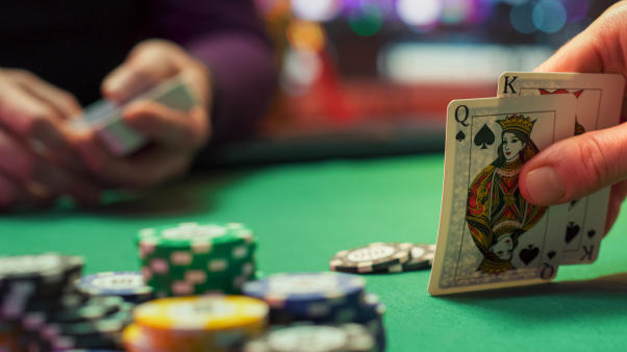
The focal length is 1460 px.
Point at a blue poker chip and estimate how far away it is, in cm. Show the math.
Pixel: (309, 295)
Edges: (243, 291), (360, 298)
Span in the image = √((360 − 243)² + (298 − 291)²) = 117 px
Actual span ≈ 3.6 cm
Distance = focal length × actual span / span in the image = 1460 × 3.6 / 117 = 44.9 cm
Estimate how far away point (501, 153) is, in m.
0.565
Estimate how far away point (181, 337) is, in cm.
41.1
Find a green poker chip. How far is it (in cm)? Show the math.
Pixel: (197, 257)
Edges: (140, 258), (254, 256)
Span in the image = √((254 − 140)² + (258 − 256)²) = 114 px
Actual span ≈ 3.9 cm
Distance = focal length × actual span / span in the image = 1460 × 3.9 / 114 = 49.9 cm
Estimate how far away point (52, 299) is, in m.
0.457
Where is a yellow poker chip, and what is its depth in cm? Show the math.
Pixel: (200, 313)
Edges: (132, 316), (267, 311)
Span in the image = √((267 − 132)² + (316 − 311)²) = 135 px
Actual span ≈ 4.0 cm
Distance = focal length × actual span / span in the image = 1460 × 4.0 / 135 = 43.3 cm
